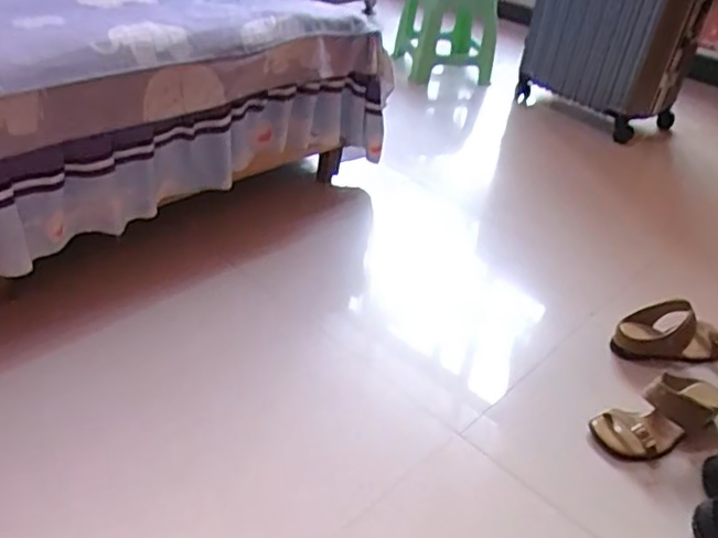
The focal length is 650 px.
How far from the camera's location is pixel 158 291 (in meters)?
1.208

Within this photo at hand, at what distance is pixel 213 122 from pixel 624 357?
897 mm

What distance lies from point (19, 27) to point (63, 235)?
0.389 meters

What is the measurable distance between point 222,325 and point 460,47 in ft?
5.546

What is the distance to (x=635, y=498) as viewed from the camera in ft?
3.264

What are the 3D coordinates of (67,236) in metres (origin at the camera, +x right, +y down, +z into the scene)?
(-0.497, -0.055, 1.091)

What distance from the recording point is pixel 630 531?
0.976 meters

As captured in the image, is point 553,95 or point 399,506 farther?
point 553,95

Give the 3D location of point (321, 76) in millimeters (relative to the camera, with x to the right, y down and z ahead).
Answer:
(-79, -403, 1354)

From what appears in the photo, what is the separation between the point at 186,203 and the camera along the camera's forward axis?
1.256 meters

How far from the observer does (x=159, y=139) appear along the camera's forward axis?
114.8cm

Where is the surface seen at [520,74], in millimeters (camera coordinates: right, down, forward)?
(556, -674, 2258)

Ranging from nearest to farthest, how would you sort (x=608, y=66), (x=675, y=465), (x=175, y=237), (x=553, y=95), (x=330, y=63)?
1. (x=675, y=465)
2. (x=175, y=237)
3. (x=330, y=63)
4. (x=608, y=66)
5. (x=553, y=95)

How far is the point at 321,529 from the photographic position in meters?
0.860

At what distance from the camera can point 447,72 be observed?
2455 mm

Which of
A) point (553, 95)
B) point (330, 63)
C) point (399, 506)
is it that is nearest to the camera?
point (399, 506)

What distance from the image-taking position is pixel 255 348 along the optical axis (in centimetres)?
114.8

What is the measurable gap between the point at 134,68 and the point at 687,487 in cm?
108.2

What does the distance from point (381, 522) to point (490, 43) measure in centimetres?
189.8

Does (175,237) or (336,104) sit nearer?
(175,237)

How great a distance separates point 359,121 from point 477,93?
100.7 cm

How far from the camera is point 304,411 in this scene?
41.13 inches

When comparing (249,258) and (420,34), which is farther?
(420,34)
